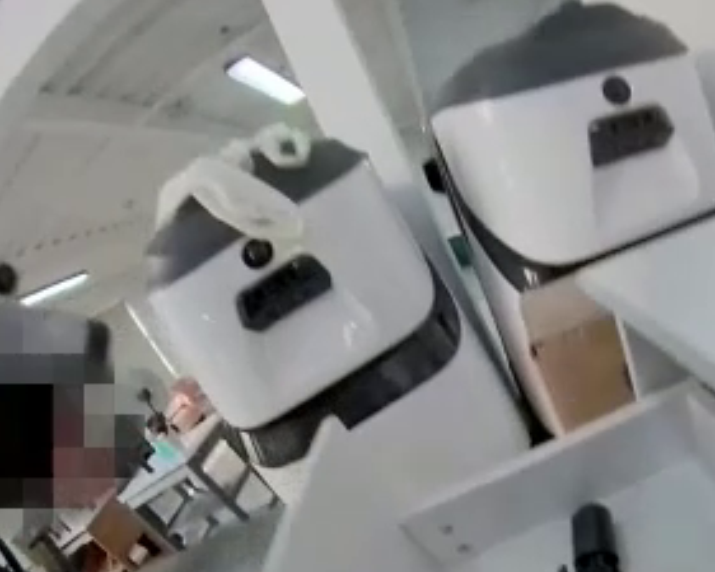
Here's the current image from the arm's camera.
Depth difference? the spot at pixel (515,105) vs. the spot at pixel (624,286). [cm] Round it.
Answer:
39
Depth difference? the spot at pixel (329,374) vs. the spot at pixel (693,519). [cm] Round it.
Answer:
55
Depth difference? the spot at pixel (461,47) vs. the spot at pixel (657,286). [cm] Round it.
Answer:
386
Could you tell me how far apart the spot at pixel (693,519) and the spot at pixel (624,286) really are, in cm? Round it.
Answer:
22
